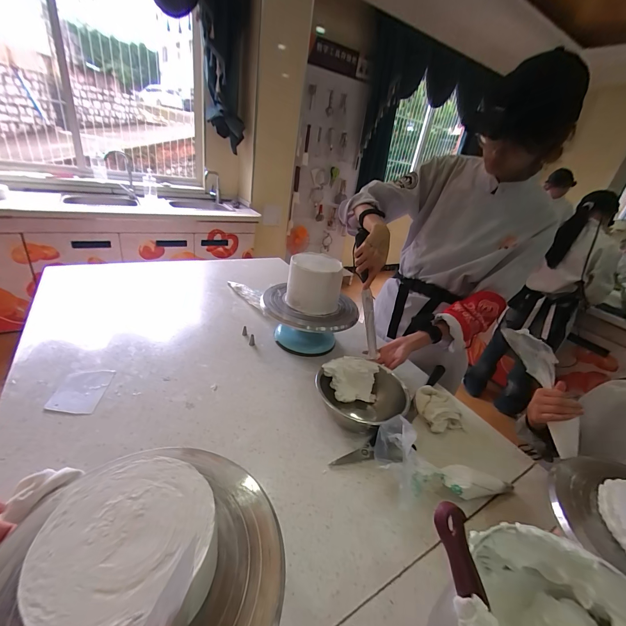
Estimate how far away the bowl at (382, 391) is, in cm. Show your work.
Opposite edges: (321, 397), (410, 397)
Physical size ~ 21.2 cm
Size in pixels = 410 - 321 = 89 px
Focal length ~ 300 px
Distance from the camera = focal length * physical size / size in pixels = 300 * 21.2 / 89 = 71.5 cm
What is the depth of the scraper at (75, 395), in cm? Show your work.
Opposite edges: (44, 409), (115, 371)
Physical size ~ 17.3 cm
Size in pixels = sqrt((115 - 44)**2 + (409 - 371)**2) = 81 px
Distance from the camera = focal length * physical size / size in pixels = 300 * 17.3 / 81 = 64.1 cm
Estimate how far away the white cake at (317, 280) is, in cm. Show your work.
Opposite edges: (313, 252), (313, 315)
Physical size ~ 18.3 cm
Size in pixels = 315 - 252 = 63 px
Distance from the camera = focal length * physical size / size in pixels = 300 * 18.3 / 63 = 87.1 cm
